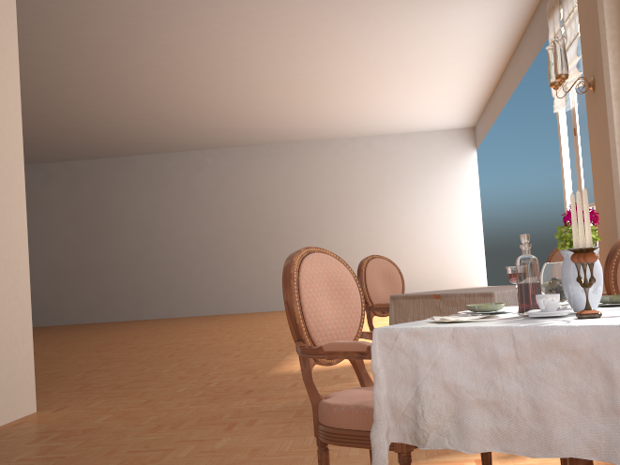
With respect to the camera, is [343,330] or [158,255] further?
[158,255]

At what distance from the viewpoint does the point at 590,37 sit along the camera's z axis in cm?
544

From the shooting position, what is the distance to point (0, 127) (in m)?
5.66

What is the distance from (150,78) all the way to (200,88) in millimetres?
1112

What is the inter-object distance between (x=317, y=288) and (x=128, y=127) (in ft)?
47.5

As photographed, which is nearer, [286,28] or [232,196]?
[286,28]

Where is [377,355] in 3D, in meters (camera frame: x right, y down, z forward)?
(0.18, 0.33, 2.23)

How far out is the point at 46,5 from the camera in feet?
30.3

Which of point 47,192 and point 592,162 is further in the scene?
point 47,192

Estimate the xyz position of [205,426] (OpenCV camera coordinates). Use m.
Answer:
(-0.60, 1.12, 4.82)

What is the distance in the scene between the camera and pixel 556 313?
213 cm

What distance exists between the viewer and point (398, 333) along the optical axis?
2.19m

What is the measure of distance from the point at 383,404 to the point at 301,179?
58.3 ft

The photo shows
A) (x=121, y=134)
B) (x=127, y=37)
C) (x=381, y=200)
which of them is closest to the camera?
(x=127, y=37)

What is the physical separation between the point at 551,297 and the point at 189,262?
18.3 meters

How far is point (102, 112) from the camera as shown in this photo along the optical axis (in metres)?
15.1

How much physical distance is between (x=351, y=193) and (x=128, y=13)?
34.9ft

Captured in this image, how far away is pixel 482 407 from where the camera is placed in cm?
203

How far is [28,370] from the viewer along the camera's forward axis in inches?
229

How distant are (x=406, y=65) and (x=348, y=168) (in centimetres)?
684

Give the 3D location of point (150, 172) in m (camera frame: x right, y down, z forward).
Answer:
(-3.88, -1.47, 20.31)

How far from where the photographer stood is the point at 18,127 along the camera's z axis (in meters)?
5.93

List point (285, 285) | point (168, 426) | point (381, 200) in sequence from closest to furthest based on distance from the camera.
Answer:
1. point (285, 285)
2. point (168, 426)
3. point (381, 200)
